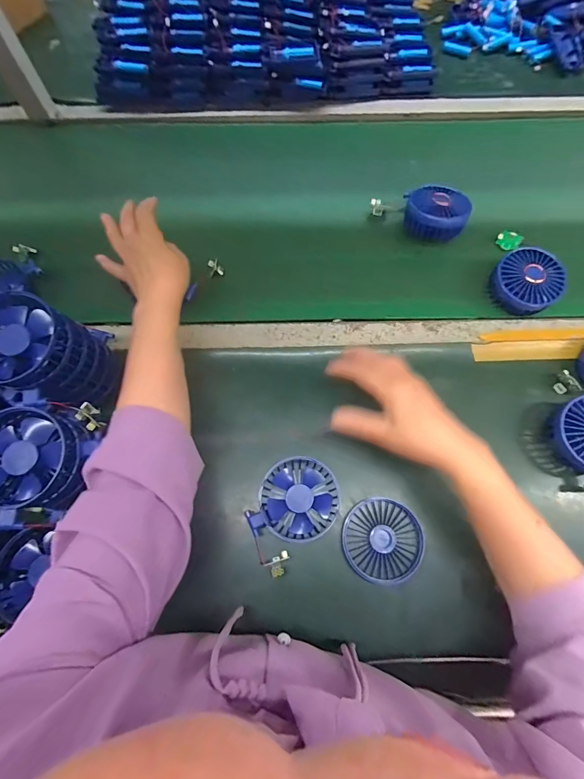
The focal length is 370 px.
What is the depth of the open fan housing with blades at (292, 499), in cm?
42.6
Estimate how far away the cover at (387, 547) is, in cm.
41.9
